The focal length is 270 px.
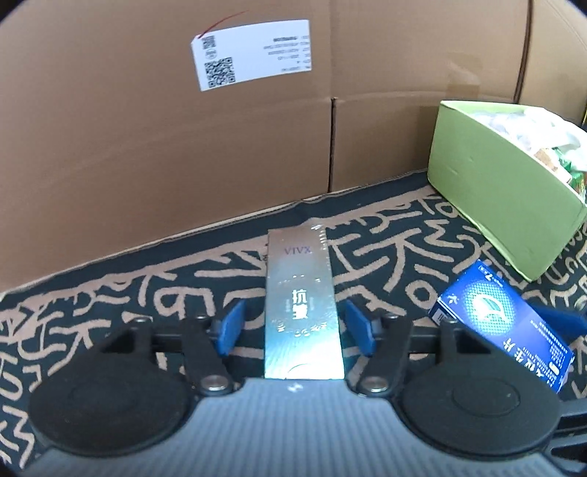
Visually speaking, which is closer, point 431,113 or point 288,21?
point 288,21

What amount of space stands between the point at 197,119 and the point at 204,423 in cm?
17.7

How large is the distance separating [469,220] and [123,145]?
0.29 meters

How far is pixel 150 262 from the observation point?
193 millimetres

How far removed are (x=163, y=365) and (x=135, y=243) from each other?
11.8cm

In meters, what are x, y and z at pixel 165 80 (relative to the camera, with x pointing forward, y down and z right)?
(0.139, -0.101, -0.082)

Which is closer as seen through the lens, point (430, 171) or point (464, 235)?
point (464, 235)

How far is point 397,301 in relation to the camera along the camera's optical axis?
16.3 centimetres

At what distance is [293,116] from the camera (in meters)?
0.19

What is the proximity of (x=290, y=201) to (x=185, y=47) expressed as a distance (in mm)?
157

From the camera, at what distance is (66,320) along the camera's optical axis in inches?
5.85

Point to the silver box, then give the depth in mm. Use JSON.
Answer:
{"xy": [302, 306], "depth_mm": 131}

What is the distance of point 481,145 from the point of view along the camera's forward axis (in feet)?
0.53

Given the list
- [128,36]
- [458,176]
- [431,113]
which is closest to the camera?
[128,36]

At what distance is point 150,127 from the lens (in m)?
0.16

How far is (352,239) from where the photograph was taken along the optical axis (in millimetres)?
206

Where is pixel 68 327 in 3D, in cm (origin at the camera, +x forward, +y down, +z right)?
(14.4, 6.7, -17.0)

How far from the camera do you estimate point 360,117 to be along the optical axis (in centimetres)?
21.5
